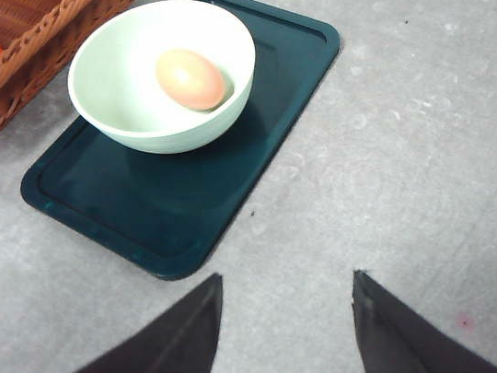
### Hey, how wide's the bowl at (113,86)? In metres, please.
0.128 metres

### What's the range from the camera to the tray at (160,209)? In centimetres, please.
30.7 centimetres

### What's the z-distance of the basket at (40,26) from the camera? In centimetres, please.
31.8 centimetres

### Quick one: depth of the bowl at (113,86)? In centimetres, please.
32.6 centimetres

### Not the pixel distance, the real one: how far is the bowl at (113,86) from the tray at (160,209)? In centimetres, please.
10.6 centimetres

